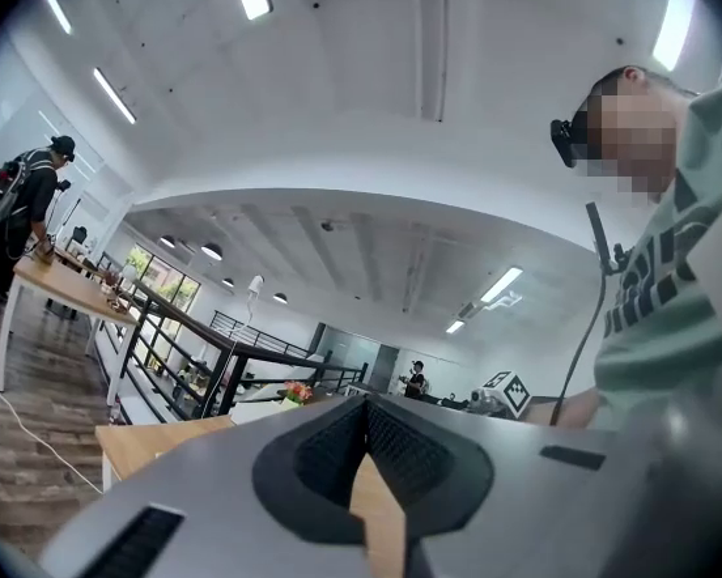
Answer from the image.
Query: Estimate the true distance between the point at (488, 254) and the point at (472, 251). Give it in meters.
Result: about 0.268 meters
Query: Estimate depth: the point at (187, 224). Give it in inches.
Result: about 202.3 inches
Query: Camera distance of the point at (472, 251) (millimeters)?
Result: about 3094 millimeters
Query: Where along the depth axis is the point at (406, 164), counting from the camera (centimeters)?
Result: about 132.9 centimeters
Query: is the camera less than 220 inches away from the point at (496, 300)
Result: yes
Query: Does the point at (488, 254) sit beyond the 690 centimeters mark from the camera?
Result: no
